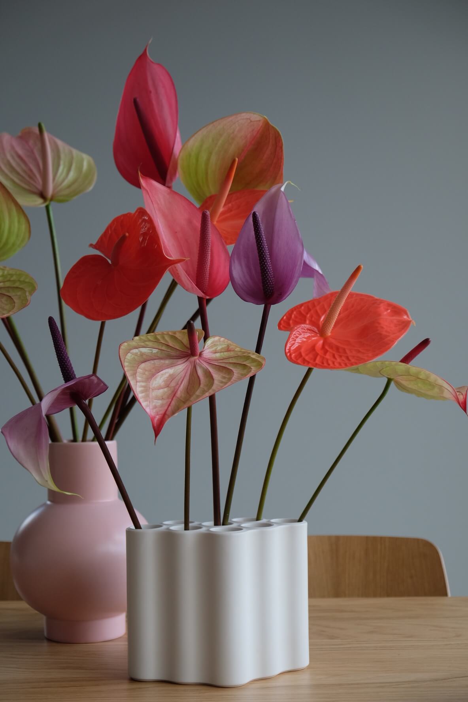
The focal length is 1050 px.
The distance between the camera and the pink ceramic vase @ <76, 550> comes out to 114 cm.
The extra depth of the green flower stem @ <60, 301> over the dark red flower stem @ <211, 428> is 19 cm.
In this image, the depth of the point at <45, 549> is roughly 114 cm.
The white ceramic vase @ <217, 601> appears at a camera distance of 100 cm.
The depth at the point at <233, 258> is 100 cm.
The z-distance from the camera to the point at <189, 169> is 113 cm.
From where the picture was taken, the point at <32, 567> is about 114 cm away.
